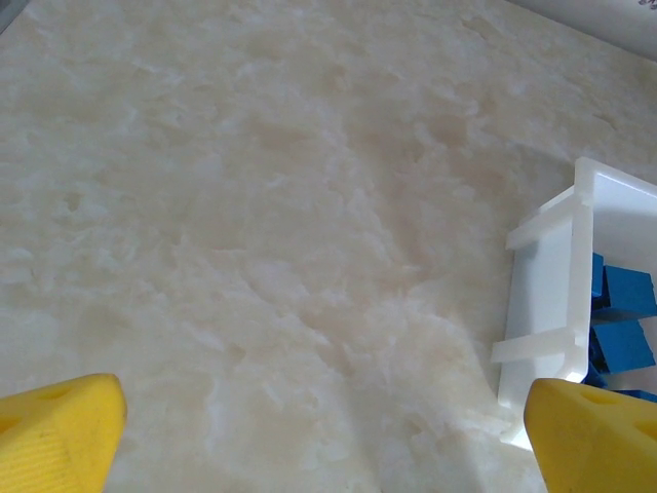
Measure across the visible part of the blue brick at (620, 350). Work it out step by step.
True size ≈ 3.1 cm
Edges: (615, 323), (624, 371)
Apparent size = √((624 - 615)² + (371 - 323)²) = 49 px
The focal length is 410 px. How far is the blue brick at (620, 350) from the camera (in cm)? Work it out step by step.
Depth = focal length · true size / apparent size = 410 · 3.1 / 49 = 25.9 cm
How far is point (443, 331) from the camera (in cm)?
28.3
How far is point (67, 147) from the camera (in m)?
0.28
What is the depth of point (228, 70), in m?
0.33
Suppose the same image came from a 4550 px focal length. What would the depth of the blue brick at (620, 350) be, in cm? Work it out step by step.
Depth = focal length · true size / apparent size = 4550 · 3.1 / 49 = 287.9 cm
